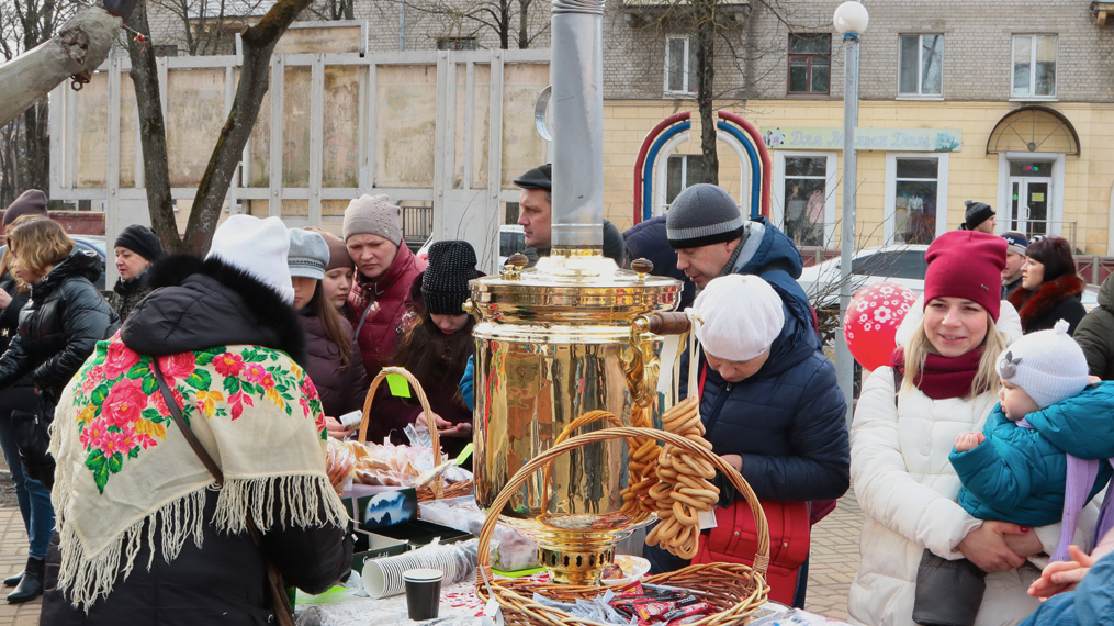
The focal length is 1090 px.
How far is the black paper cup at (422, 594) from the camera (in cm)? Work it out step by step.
Opposite edges: (422, 568), (422, 620)
Real span ≈ 12.1 cm
Apparent span = 620 - 568 = 52 px
Depth = focal length * real span / apparent span = 1090 * 12.1 / 52 = 253.6 cm
